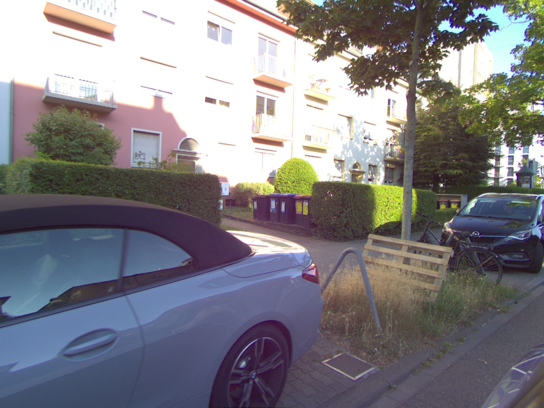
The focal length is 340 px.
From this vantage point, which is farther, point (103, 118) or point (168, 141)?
point (168, 141)

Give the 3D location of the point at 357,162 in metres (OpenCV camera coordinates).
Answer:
(6.17, -2.90, 24.90)

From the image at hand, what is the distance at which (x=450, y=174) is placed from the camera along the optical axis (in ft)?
89.7

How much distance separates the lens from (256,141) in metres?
17.9

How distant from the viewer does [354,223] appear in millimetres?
10592

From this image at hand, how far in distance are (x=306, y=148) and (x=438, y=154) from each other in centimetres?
1087

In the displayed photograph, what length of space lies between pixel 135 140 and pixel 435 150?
21172 mm

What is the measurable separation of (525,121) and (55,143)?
20.0 m

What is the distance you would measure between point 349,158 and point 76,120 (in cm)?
1773

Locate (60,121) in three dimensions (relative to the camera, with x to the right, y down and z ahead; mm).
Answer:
(-6036, -2257, 9275)

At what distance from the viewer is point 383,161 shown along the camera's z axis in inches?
1043

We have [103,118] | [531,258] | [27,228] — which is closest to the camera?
[27,228]

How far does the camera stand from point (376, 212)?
1130cm

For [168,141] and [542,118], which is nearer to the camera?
[168,141]

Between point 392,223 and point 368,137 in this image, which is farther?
point 368,137

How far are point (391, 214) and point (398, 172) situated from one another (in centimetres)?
1756

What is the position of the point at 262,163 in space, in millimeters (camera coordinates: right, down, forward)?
(-498, -2137, 18540)

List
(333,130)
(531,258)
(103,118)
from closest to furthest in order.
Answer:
(531,258)
(103,118)
(333,130)

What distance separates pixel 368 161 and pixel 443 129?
19.3 feet

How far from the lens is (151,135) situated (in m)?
14.1

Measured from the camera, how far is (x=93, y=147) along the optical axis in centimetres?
1009

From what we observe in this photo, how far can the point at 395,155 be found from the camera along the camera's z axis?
26027 mm

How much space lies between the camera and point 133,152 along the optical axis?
13.7 metres
